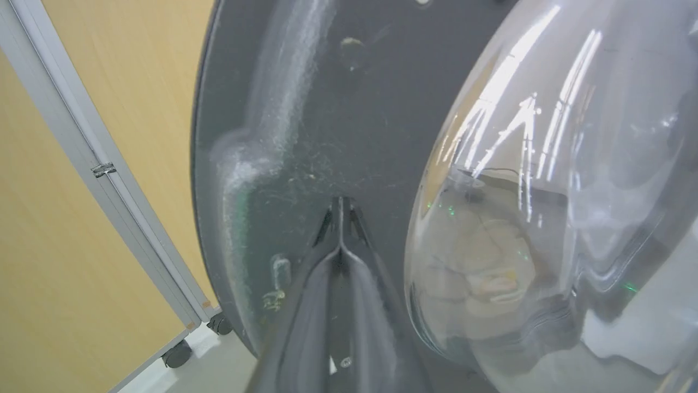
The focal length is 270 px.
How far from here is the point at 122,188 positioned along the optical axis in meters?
0.43

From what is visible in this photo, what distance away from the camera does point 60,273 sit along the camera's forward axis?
1.375 feet

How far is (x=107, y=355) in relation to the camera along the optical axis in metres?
0.50

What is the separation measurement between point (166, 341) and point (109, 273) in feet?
0.76

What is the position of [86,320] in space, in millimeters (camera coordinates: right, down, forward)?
(-466, 234, 454)

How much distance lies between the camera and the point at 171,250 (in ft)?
1.70

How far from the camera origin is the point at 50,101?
1.222ft

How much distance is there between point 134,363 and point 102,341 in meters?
0.10

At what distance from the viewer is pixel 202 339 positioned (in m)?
0.67

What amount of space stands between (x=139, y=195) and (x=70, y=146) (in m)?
0.12

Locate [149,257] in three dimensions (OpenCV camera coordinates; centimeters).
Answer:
(-37.1, 12.7, 49.4)

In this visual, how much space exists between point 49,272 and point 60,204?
4.77 inches

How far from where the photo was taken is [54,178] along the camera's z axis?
38.8 cm

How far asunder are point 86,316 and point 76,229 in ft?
0.57

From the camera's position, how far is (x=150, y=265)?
0.50 meters

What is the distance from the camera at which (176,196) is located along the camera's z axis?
497 millimetres

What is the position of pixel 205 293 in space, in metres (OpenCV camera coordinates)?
(-0.321, 0.237, 0.606)

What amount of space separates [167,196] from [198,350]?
42.1 centimetres
